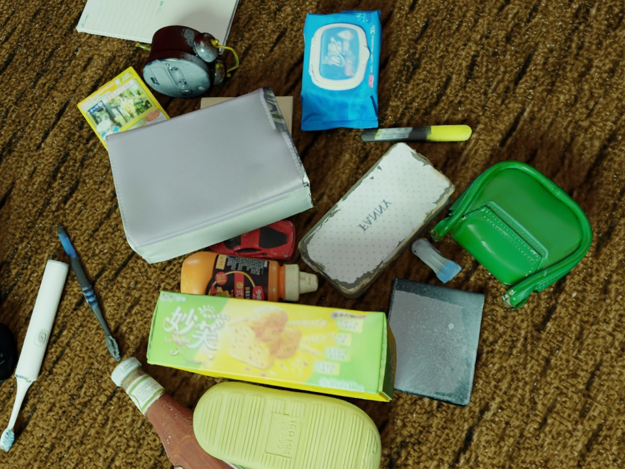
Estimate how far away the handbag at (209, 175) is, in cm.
65.9
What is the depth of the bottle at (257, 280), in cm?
66.1
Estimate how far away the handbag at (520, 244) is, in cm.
61.9
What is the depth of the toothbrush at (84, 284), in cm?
71.3
